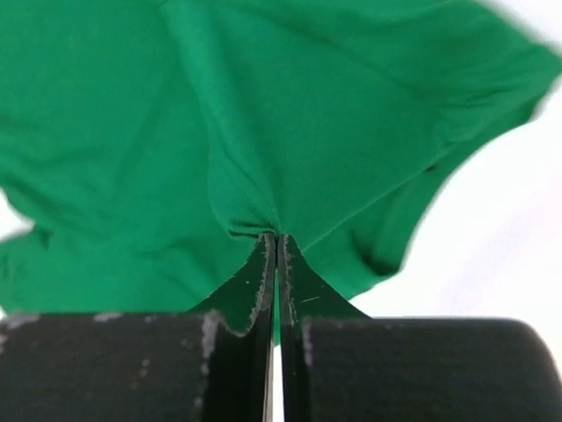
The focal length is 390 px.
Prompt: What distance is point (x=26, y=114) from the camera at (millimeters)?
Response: 293 millimetres

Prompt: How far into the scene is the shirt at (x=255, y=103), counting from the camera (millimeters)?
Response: 290 millimetres

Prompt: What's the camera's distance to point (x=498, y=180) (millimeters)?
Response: 277 millimetres

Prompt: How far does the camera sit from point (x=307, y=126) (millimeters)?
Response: 296 millimetres

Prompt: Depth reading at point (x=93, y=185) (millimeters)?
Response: 302 millimetres

